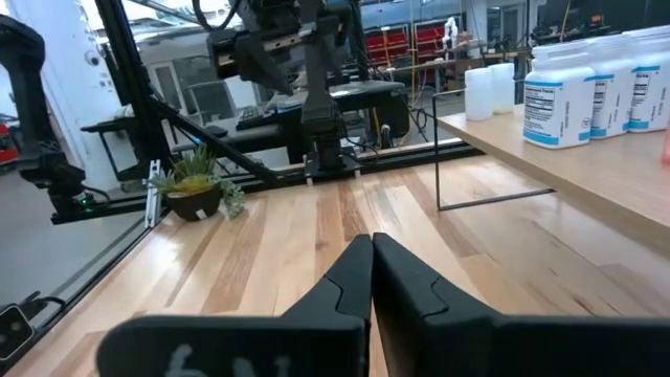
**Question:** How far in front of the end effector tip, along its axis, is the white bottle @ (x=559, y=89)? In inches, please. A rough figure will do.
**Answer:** Around 8 inches.

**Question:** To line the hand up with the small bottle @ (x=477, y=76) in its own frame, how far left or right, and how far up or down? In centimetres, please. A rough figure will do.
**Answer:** 16 centimetres to the right; 4 centimetres up.

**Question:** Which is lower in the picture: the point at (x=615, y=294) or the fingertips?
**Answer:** The point at (x=615, y=294).

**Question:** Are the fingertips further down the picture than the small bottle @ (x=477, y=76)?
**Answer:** Yes.

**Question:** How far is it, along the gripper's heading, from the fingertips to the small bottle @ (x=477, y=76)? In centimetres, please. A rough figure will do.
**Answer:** Around 36 centimetres.

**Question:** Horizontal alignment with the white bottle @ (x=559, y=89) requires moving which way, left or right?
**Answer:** Right.

